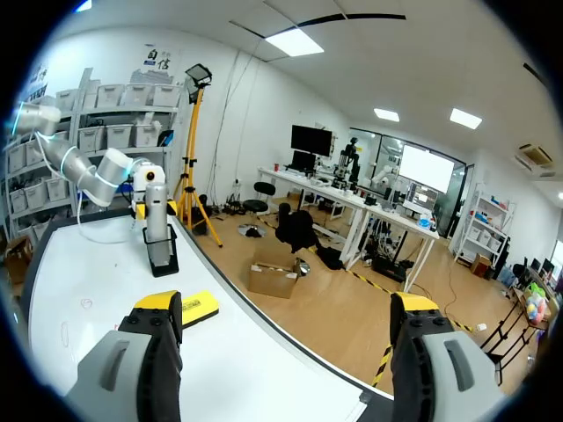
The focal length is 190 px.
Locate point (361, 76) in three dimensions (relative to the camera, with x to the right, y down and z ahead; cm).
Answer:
(126.4, -233.3, 230.0)

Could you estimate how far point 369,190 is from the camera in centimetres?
295.5

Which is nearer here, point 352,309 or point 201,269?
point 201,269

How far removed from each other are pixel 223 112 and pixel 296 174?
144.9 centimetres

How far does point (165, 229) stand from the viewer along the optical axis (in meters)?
0.348

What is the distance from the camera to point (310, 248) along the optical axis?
7.408 feet

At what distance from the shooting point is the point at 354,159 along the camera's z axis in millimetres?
3617

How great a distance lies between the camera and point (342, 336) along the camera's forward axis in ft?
3.541

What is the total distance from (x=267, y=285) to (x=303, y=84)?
3815mm

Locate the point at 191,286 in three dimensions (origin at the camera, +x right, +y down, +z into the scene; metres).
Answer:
(-0.212, 0.159, 0.355)

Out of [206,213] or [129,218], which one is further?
[206,213]

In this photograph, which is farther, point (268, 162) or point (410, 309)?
point (268, 162)

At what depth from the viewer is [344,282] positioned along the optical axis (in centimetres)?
170.4

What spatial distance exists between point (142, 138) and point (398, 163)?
5850mm

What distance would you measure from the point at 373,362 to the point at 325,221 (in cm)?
264.6

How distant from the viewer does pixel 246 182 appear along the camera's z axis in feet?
10.377

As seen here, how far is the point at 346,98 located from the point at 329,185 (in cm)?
285.7

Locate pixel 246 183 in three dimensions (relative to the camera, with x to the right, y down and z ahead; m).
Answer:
(-0.690, -0.557, 3.169)

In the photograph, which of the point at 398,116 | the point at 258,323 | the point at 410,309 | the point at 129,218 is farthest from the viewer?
the point at 398,116

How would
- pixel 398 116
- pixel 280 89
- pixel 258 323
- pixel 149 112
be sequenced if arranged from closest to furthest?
pixel 258 323, pixel 149 112, pixel 280 89, pixel 398 116

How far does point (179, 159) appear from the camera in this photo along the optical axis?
2.058 m

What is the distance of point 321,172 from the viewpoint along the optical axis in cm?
315.6

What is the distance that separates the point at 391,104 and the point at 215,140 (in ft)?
11.478
